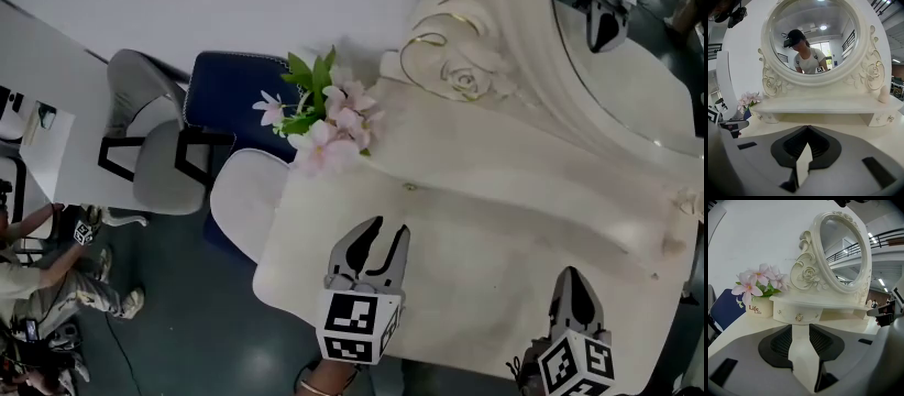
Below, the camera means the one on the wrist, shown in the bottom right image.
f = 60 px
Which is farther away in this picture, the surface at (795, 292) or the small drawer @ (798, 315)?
surface at (795, 292)

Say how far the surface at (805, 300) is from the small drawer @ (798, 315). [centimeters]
5.2

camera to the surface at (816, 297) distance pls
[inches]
10.6

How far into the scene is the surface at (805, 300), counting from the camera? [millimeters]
176

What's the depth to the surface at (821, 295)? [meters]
0.307

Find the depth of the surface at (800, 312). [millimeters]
175

